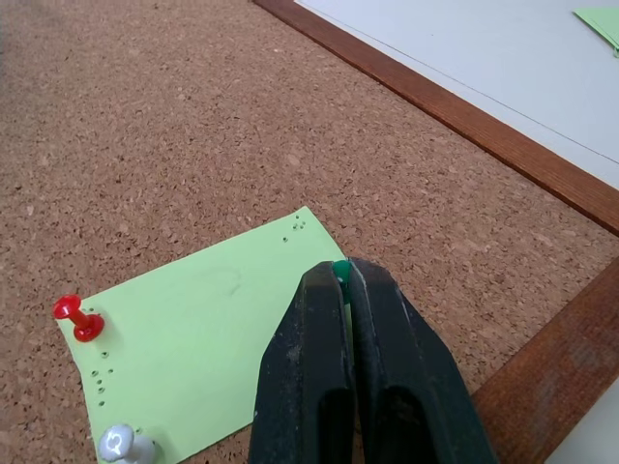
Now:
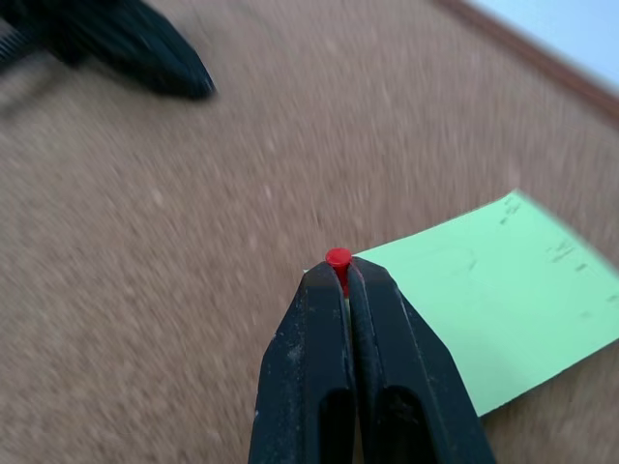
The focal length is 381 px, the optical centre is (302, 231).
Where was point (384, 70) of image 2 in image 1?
[184, 69]
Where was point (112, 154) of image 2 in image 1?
out of view
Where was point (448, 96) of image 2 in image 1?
[244, 87]
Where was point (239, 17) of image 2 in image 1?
[39, 31]
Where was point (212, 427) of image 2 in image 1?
out of view
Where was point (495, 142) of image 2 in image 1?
[282, 126]
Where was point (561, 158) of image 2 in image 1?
[342, 133]
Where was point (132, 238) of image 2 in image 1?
out of view
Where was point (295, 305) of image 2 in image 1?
on the gripper
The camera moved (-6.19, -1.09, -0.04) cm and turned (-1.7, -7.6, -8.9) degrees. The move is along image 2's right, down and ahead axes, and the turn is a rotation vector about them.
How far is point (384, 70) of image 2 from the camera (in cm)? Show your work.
Match in image 1: (184, 69)
Lens distortion: small
Corrected for the turn = (184, 69) rotated by (1.7, 7.6, 8.9) degrees = (263, 48)
Parallax in x = 263 - 384 = -121 px
Pixels from centre = 263 - 302 = -39 px
Depth = (focal length * move right - pixels from centre * move ahead) / parallax = (381 * (-6.19) - (-39) * (-0.04)) / (-121) = (-2358.39 - 1.56) / (-121) = -2359.95 / (-121) = 19.5 cm
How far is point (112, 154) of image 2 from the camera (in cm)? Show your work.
Match in image 1: out of view, so can't triangulate
Depth by eye ≈ 15.5 cm
